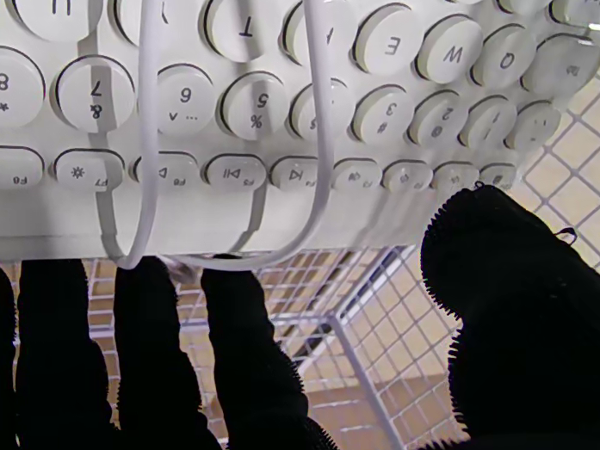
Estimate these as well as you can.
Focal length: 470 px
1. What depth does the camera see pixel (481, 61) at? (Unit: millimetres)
about 111 millimetres
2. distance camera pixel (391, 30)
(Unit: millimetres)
about 96 millimetres
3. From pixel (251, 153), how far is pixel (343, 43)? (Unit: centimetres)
about 2.9 centimetres
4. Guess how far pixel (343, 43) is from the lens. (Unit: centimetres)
about 9.4 centimetres
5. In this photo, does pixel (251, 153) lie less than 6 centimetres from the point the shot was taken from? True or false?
false
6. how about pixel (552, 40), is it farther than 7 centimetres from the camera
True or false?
true
